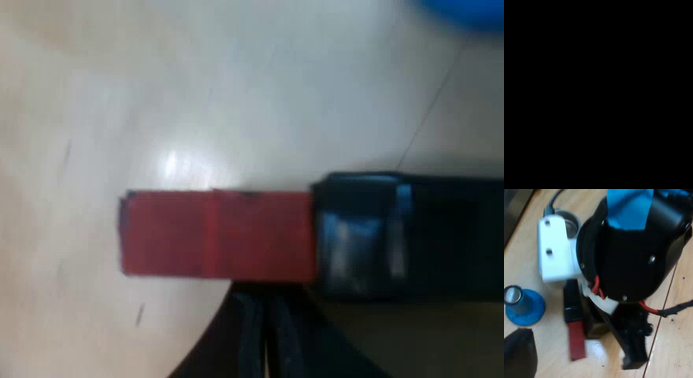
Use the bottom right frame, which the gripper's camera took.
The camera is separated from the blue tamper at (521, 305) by twenty-eight centimetres.
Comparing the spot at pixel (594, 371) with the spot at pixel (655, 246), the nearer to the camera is the spot at pixel (655, 246).
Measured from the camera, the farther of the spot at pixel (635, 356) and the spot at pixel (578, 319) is the spot at pixel (578, 319).
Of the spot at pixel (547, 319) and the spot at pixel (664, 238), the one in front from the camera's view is the spot at pixel (664, 238).
